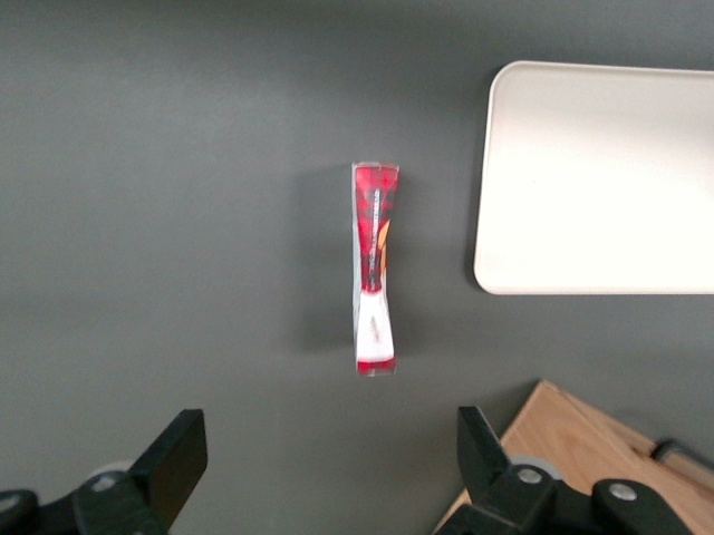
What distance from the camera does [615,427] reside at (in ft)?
1.820

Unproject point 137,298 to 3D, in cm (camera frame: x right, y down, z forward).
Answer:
(-26.2, 2.9, 50.8)

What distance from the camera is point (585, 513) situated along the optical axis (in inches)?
3.79

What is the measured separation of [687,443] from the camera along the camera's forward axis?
633 millimetres

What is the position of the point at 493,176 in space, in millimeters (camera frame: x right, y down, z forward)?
(157, -114, 508)

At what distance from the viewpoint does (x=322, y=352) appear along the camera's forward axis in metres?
0.546

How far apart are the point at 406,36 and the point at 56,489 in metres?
0.705

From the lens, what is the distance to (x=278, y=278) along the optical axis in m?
0.517

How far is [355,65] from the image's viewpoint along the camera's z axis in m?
0.466

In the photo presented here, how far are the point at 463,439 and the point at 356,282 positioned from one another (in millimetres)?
339

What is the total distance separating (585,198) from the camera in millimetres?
525

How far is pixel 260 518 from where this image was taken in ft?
1.967

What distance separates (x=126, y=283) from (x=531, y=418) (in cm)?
53.1

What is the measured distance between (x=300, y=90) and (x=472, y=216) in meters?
0.244

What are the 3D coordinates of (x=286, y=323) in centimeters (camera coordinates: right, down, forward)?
(-9.1, 6.2, 53.2)

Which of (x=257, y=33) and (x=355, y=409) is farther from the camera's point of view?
(x=355, y=409)

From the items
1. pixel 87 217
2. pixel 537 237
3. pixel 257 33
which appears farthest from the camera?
pixel 537 237

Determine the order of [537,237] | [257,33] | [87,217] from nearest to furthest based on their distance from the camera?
[257,33], [87,217], [537,237]

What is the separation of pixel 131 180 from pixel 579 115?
514mm

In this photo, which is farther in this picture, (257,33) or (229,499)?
(229,499)

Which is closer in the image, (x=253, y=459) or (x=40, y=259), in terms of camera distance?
(x=40, y=259)

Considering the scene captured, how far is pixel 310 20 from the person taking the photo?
45.1 cm

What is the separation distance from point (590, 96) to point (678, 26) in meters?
0.119
